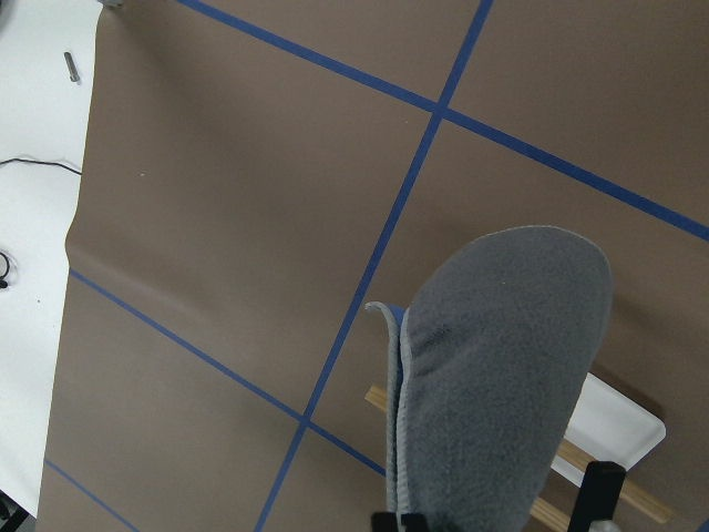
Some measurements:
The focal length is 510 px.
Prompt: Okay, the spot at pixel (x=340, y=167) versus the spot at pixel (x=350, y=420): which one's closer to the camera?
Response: Between the spot at pixel (x=340, y=167) and the spot at pixel (x=350, y=420), the lens is nearest to the spot at pixel (x=340, y=167).

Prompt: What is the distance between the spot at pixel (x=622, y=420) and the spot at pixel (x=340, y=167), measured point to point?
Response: The direct distance between the spot at pixel (x=622, y=420) and the spot at pixel (x=340, y=167) works out to 36.2 centimetres.

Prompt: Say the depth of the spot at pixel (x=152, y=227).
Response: From the viewpoint of this photo, the spot at pixel (x=152, y=227) is 64.1 centimetres away.

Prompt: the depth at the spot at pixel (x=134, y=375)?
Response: The estimated depth of the spot at pixel (x=134, y=375) from the camera is 73.4 centimetres.

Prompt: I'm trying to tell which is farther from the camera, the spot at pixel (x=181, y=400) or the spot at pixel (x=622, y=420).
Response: Of the pair the spot at pixel (x=181, y=400) and the spot at pixel (x=622, y=420), the one farther out is the spot at pixel (x=181, y=400).

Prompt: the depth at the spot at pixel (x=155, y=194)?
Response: From the lens, the spot at pixel (x=155, y=194) is about 62.5 centimetres away.

